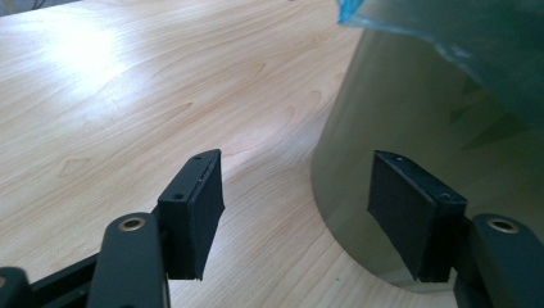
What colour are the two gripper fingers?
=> Black
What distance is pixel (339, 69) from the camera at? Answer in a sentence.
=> Along the camera's viewing axis, pixel (339, 69) is 32.1 cm out.
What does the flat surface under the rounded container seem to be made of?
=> Light wood or wood laminate
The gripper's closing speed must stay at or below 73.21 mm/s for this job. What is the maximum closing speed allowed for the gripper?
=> The maximum closing speed allowed is 73.21 mm/s.
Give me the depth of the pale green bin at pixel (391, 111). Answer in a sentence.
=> The estimated depth of the pale green bin at pixel (391, 111) from the camera is 13.3 cm.
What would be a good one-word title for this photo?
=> Reaching
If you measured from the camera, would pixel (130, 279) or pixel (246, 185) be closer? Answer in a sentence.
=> Of the two, pixel (130, 279) and pixel (246, 185), the one nearest the camera is pixel (130, 279).
